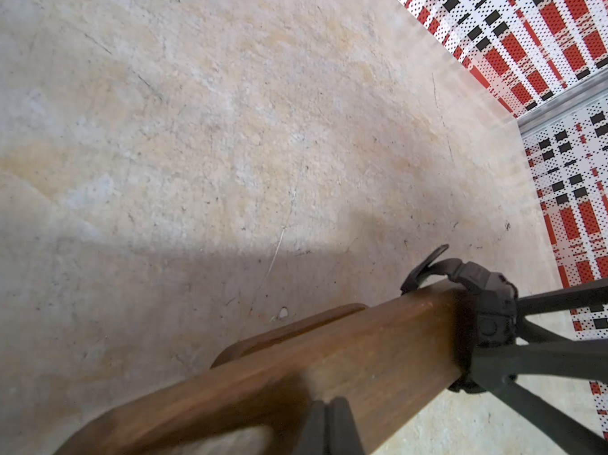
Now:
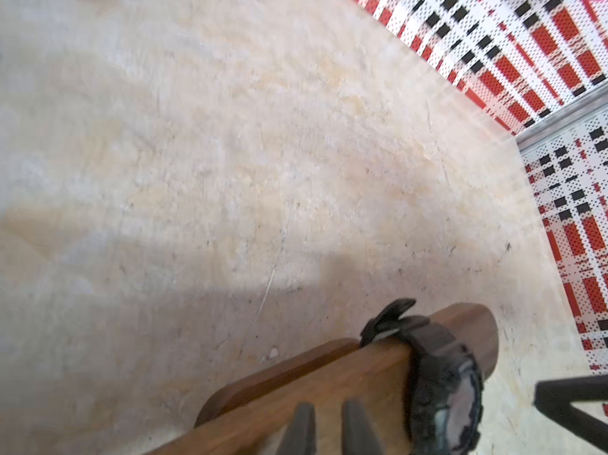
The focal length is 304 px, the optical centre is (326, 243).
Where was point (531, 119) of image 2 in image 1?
[533, 102]
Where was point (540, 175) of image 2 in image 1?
[539, 159]
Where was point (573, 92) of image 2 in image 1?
[577, 75]
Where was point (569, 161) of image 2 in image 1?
[568, 145]
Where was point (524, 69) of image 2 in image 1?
[530, 48]
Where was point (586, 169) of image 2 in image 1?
[585, 154]
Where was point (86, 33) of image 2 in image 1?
out of view
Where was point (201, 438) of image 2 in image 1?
[227, 372]
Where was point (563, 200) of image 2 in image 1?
[561, 184]
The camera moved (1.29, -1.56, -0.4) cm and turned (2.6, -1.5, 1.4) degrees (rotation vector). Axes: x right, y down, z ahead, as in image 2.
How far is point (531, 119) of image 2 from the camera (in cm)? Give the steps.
Same point in image 1: (533, 102)
Lens distortion: small, but non-square pixels can throw off triangulation
Depth ≈ 72.0 cm
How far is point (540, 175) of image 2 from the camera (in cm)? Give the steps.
Same point in image 1: (539, 159)
Lens distortion: small
Without the rotation = (539, 159) rotated by (-2.6, 1.5, -1.4) degrees = (546, 167)
Shift in y = 167 − 175 = -8 px, too small to triangulate
Depth ≈ 74.1 cm
